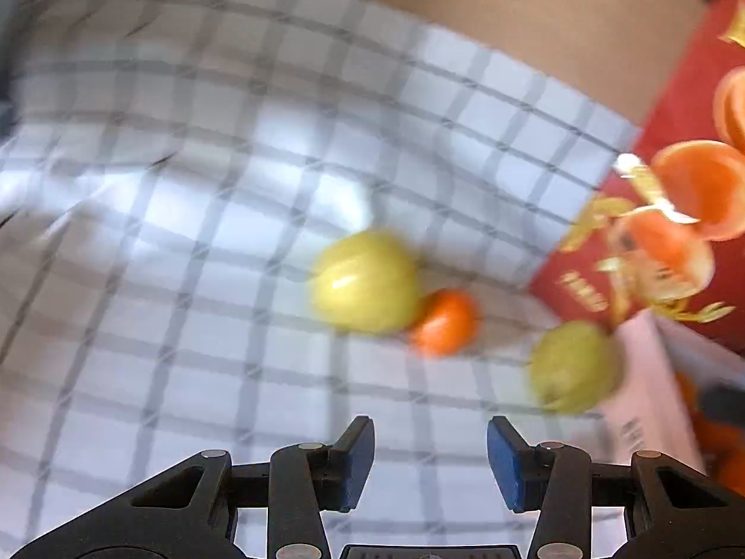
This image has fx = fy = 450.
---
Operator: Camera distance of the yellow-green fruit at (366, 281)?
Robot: Roughly 22.9 centimeters
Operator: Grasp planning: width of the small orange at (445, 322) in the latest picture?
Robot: Roughly 3.6 centimeters
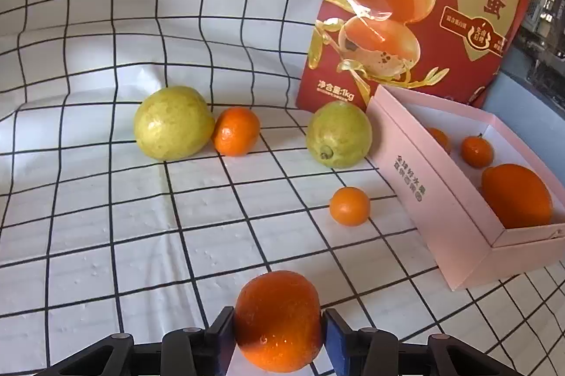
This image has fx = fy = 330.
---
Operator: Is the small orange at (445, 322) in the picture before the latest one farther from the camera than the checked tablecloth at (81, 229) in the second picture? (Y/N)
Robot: Y
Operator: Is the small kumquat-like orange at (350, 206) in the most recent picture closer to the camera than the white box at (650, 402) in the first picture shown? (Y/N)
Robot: Y
